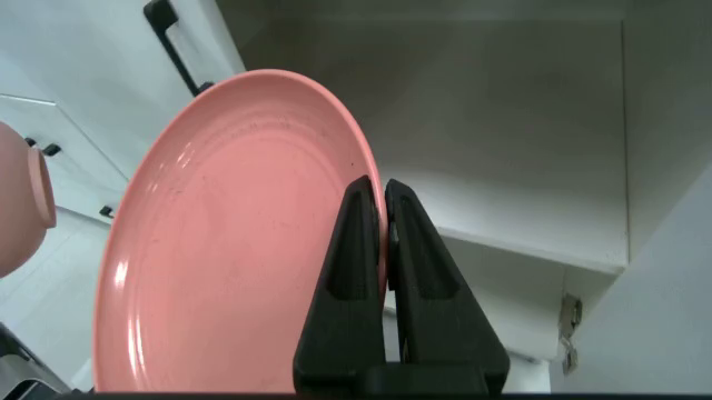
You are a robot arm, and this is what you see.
From where the picture was taken, the surface at (130,98) is about 39 centimeters away.
The z-distance from the camera to the surface at (672,198) is 28 centimeters.
From where the picture was taken, the surface at (280,283) is about 15 centimeters away.
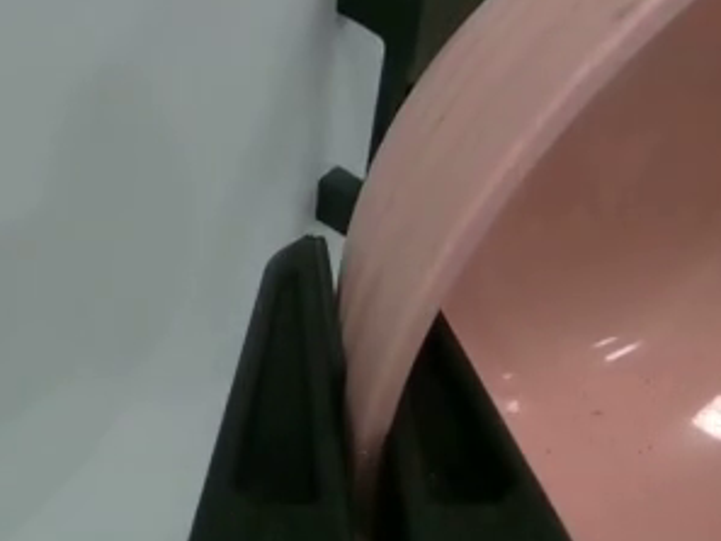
From where the picture was taken, the surface at (583,491) is about 16 centimeters away.
The z-distance from the camera to the surface at (387,18) is 22 centimeters.
From where the picture was taken, the surface at (27,343) is about 18 centimeters away.
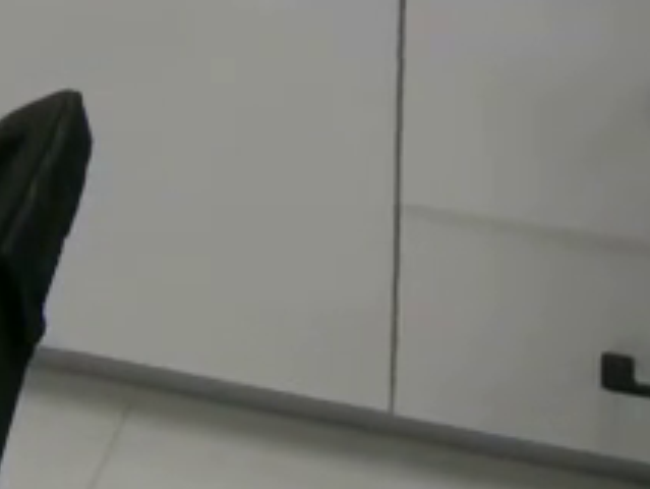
From where the picture was taken, the surface at (172,129) is about 58 centimeters away.
The z-distance from the camera to the surface at (468,365) is 65 centimeters.
From where the picture was taken, the surface at (563,16) is about 46 centimeters away.
